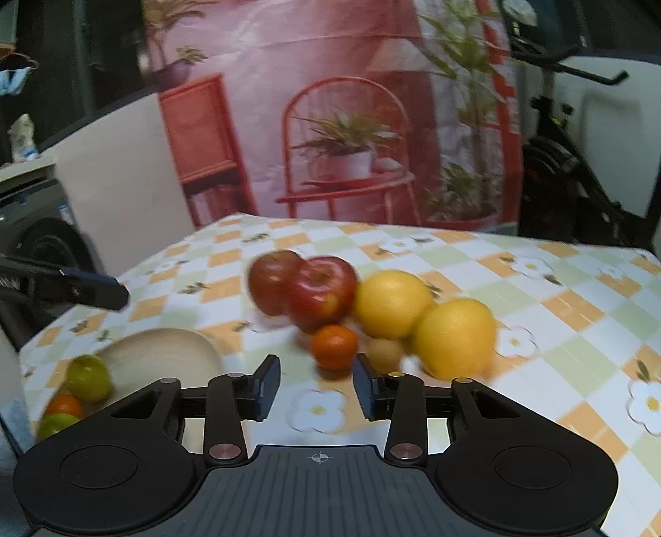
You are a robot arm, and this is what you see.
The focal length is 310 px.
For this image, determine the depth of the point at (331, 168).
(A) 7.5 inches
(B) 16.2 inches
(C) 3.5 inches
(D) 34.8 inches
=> (D)
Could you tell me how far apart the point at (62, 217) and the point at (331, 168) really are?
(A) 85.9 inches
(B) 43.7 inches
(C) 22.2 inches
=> (B)
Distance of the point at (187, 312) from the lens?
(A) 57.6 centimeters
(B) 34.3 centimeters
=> (B)
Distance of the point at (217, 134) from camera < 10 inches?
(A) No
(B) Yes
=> (A)
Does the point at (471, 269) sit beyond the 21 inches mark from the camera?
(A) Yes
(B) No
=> (B)
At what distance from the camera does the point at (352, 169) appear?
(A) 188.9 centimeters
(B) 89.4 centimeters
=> (B)
